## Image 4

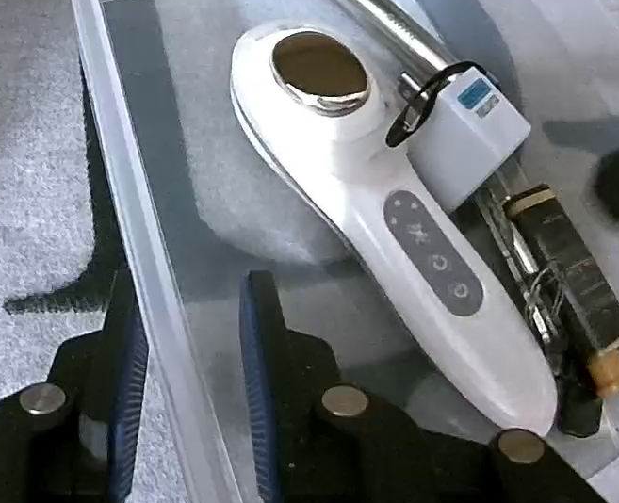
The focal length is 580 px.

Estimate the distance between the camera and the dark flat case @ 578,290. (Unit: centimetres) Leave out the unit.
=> 17.2
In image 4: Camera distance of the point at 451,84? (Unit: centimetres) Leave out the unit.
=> 16.7
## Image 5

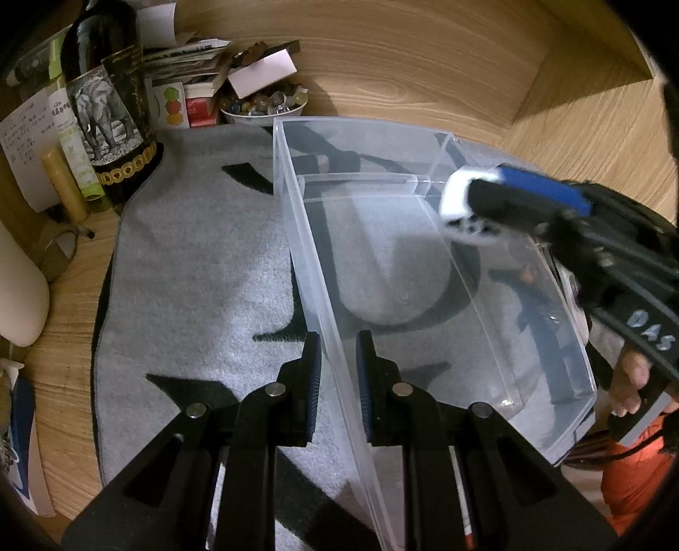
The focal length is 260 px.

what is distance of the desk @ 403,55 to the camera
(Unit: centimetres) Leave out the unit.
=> 26.3
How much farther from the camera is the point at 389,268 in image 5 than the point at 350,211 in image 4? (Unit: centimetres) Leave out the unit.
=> 4.3
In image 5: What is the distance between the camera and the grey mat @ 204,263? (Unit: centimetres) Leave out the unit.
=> 17.5
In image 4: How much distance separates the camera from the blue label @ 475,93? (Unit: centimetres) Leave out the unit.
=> 16.7
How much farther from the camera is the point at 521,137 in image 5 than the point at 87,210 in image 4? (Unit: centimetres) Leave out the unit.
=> 19.4
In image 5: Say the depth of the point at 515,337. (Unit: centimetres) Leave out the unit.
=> 18.2
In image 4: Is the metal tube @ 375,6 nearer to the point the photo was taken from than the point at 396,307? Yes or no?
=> no
